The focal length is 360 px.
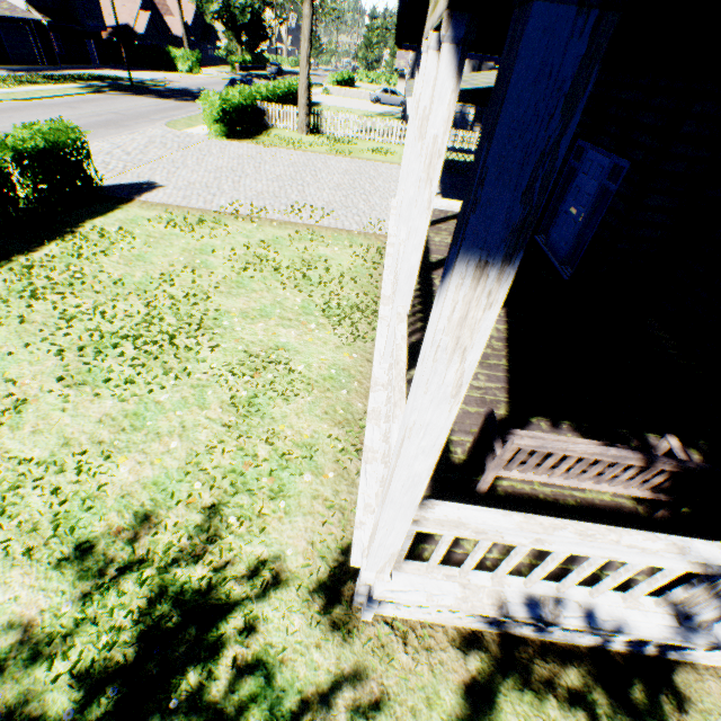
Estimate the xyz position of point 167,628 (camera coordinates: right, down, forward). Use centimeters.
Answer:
(-178, 247, 333)

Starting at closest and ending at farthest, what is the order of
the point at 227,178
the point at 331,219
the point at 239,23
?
the point at 331,219 < the point at 227,178 < the point at 239,23

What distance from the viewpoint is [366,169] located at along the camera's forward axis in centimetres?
1745

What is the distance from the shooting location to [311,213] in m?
12.0

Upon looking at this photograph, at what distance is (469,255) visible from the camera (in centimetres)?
112

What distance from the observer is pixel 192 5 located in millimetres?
58438

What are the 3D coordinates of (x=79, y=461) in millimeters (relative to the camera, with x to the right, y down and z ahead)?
(-3466, 1243, 4445)

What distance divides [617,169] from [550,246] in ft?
46.0

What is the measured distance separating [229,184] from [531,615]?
15058 mm

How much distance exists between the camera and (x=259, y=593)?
11.9 feet

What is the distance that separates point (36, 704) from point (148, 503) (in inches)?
67.2

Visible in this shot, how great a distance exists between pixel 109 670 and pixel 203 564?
0.99 meters

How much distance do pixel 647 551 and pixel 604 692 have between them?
2.15m

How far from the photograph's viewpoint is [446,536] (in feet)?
8.05

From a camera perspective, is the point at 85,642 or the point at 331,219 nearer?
the point at 85,642

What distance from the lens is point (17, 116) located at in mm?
18094

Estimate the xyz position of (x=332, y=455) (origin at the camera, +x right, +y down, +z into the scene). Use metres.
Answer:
(-0.38, 1.30, 4.93)

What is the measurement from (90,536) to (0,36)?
164ft

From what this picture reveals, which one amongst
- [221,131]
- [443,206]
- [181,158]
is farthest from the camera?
[221,131]

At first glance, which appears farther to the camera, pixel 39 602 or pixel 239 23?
pixel 239 23

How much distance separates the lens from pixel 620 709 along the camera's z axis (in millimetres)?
3229

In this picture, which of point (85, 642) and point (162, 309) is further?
point (162, 309)

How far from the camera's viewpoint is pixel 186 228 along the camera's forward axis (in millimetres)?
10094
